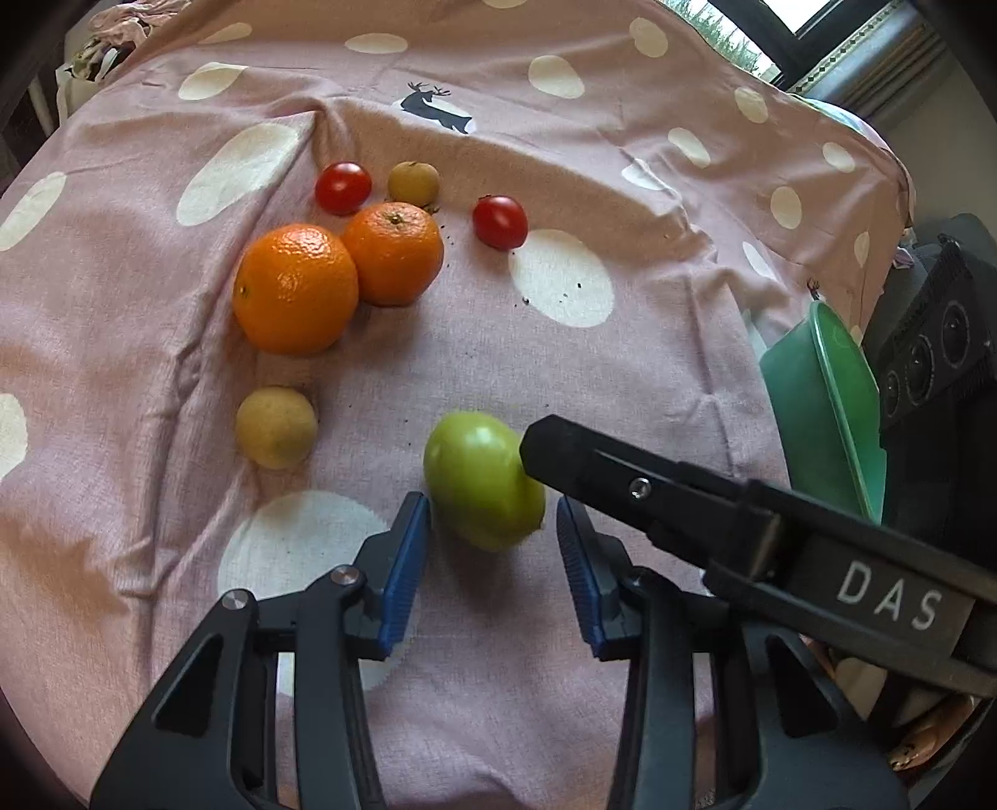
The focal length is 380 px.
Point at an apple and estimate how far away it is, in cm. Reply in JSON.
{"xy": [483, 493], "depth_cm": 10.4}
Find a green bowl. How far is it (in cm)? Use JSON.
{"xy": [818, 378], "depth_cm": 15.4}
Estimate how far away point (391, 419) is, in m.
0.132
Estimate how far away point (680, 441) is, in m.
0.180
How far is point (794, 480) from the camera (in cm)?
16.7
